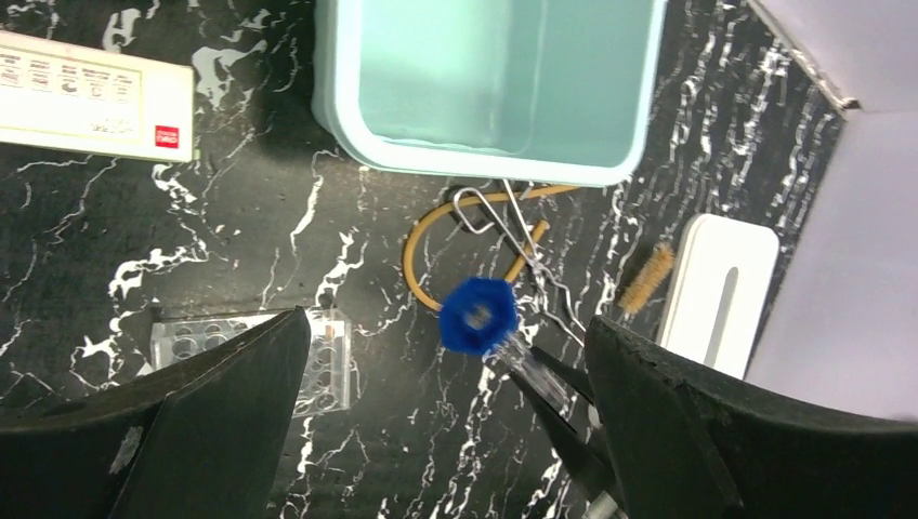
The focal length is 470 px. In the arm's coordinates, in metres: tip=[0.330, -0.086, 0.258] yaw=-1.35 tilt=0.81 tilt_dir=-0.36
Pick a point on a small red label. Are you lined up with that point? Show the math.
Small red label: at (167, 132)
Going straight down, the gripper lands at: (285, 224)
Gap right in the image ≈ -0.070 m
Gap up in the image ≈ 0.065 m
Image right, in the arm's axes = (cos(yaw), sin(yaw)) = (cos(-1.35), sin(-1.35)) = (0.219, -0.976)
Image up, in the arm's axes = (-sin(yaw), cos(yaw)) = (0.976, 0.219)
Move = gap right · image right + gap up · image up = -0.070 · (0.219, -0.976) + 0.065 · (0.976, 0.219) = (0.048, 0.083) m
Target = tip + move = (0.330, -0.086) + (0.048, 0.083) = (0.378, -0.003) m
Length of the move = √(0.048² + 0.083²) = 0.096 m
Lined up (within 0.02 m)? 0.096 ≥ 0.02, so no
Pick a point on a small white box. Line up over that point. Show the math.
Small white box: at (93, 102)
Going straight down, the gripper lands at: (285, 224)
Gap right in the image ≈ -0.104 m
Gap up in the image ≈ 0.080 m
Image right, in the arm's axes = (cos(yaw), sin(yaw)) = (cos(-1.35), sin(-1.35)) = (0.219, -0.976)
Image up, in the arm's axes = (-sin(yaw), cos(yaw)) = (0.976, 0.219)
Move = gap right · image right + gap up · image up = -0.104 · (0.219, -0.976) + 0.080 · (0.976, 0.219) = (0.055, 0.119) m
Target = tip + move = (0.330, -0.086) + (0.055, 0.119) = (0.385, 0.033) m
Length of the move = √(0.055² + 0.119²) = 0.131 m
Lined up already (within 0.02 m)? 0.131 ≥ 0.02, so no
